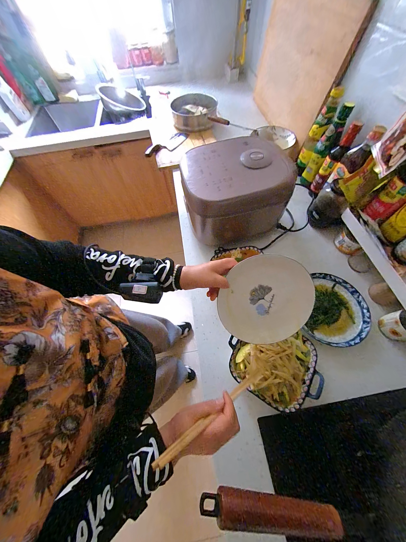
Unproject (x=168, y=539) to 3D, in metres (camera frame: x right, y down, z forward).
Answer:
(-0.208, 1.612, 1.079)

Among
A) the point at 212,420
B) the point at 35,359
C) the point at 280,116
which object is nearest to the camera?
the point at 35,359

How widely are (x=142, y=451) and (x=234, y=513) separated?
14.1cm

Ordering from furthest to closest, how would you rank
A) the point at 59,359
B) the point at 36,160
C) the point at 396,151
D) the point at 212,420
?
the point at 36,160 → the point at 396,151 → the point at 212,420 → the point at 59,359

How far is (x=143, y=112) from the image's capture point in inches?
43.57

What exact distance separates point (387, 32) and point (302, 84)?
2.295ft

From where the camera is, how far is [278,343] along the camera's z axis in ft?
1.389

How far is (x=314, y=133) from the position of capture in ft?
2.139

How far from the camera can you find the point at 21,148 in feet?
3.405

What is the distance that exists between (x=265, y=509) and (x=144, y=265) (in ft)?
1.219

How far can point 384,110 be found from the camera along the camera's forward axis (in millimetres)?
471

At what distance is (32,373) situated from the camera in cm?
18.5

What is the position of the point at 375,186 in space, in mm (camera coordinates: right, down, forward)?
(423, -205, 439)

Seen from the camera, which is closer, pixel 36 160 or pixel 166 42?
pixel 36 160

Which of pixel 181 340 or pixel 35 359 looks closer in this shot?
pixel 35 359

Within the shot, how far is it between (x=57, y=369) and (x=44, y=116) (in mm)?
2114

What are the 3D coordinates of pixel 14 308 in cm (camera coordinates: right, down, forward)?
(-20.3, 4.0, 19.4)

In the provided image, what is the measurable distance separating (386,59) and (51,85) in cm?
182.5

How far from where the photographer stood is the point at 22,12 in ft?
3.342

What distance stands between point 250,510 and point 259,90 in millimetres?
1646

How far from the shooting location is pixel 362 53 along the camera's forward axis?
0.501 metres

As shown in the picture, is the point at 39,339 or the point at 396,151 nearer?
the point at 39,339

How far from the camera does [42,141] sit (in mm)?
1028
